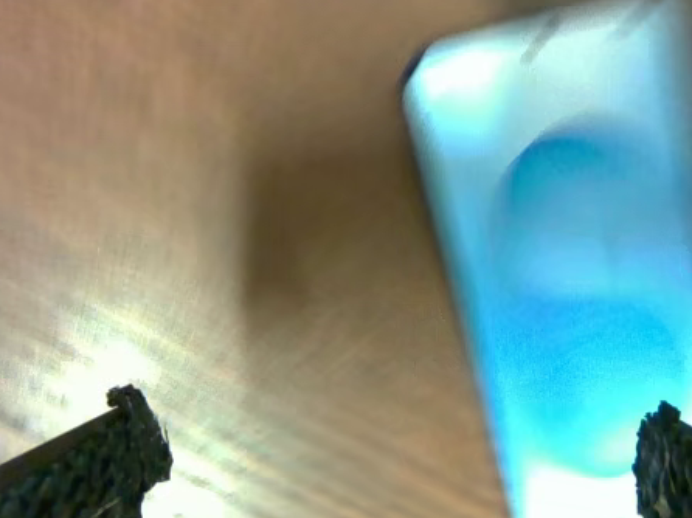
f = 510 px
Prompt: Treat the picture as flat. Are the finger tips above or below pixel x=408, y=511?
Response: The finger tips appear above pixel x=408, y=511 in the picture.

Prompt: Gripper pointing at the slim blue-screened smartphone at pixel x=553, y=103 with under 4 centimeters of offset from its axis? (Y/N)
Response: N

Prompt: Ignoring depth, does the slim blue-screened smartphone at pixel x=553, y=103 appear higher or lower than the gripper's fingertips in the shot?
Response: In the shot, the slim blue-screened smartphone at pixel x=553, y=103 appears higher than the gripper's fingertips.

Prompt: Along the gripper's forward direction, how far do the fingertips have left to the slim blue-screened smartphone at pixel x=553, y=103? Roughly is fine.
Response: 0.07 meters in the pointing direction.

